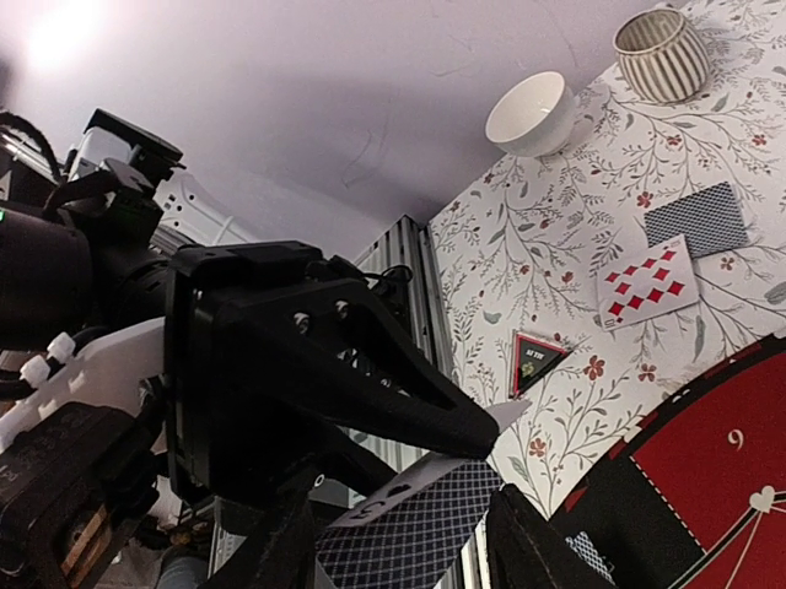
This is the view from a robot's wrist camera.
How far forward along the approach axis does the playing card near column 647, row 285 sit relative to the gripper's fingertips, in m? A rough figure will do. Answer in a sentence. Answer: Moving straight along its axis, the tool tip reaches the level of the playing card near column 647, row 285 after 0.20 metres.
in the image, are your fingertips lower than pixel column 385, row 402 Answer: Yes.
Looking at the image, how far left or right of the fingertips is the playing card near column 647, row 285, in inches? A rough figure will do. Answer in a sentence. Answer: Measured sideways from the fingers, the position of the playing card near column 647, row 285 is 8 inches to the right.
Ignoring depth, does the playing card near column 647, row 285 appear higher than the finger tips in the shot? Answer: Yes.
